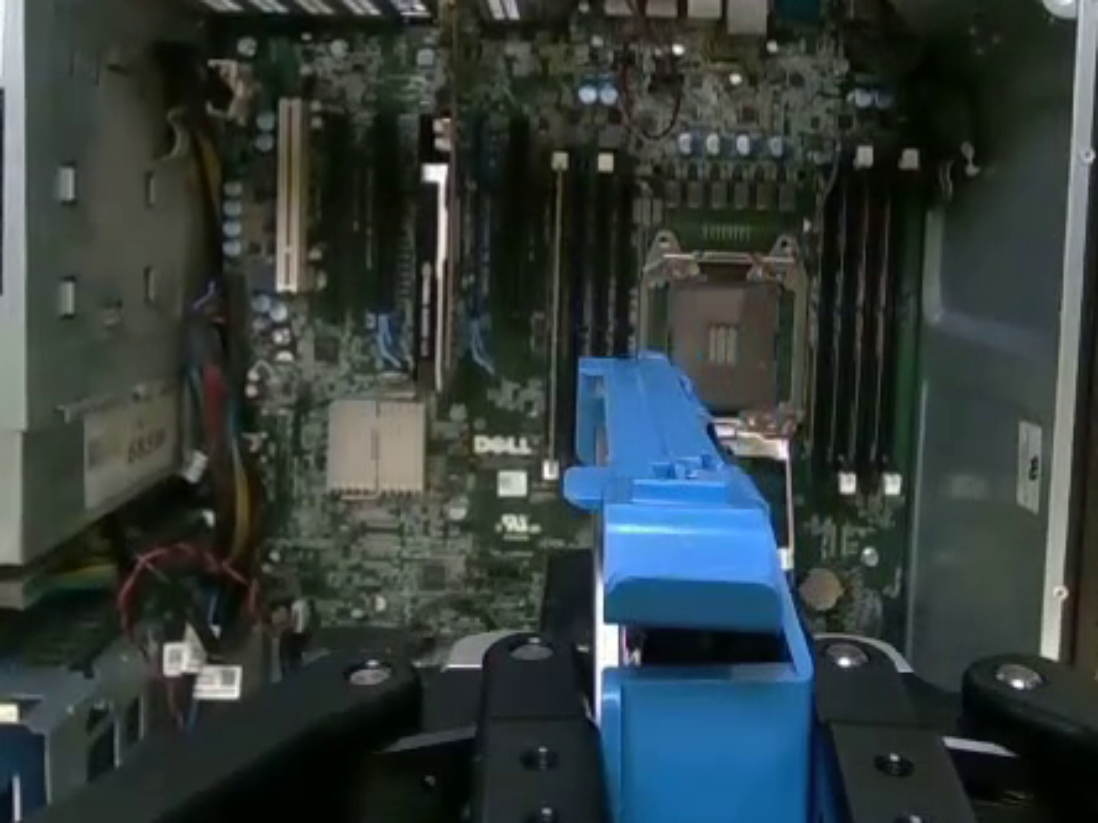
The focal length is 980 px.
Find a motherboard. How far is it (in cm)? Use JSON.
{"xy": [735, 203], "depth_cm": 44.8}
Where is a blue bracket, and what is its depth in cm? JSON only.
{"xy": [703, 740], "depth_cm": 10.4}
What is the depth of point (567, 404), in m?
0.46
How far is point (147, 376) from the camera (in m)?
0.40
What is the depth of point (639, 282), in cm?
45.2
